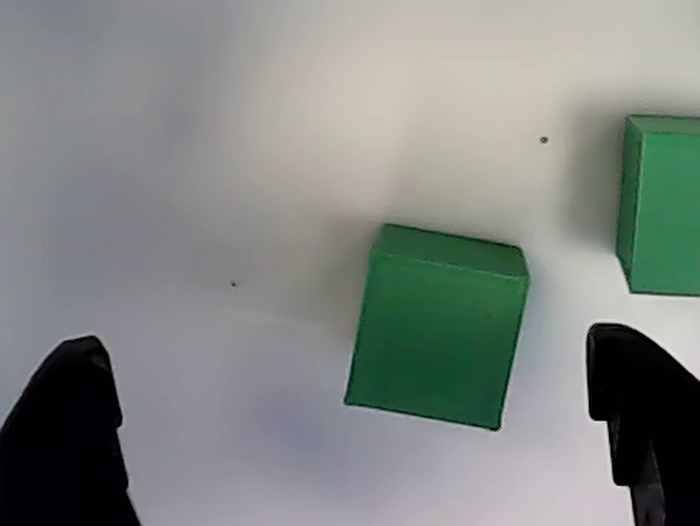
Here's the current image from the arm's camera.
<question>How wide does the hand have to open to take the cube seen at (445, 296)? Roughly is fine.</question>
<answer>0.02m</answer>
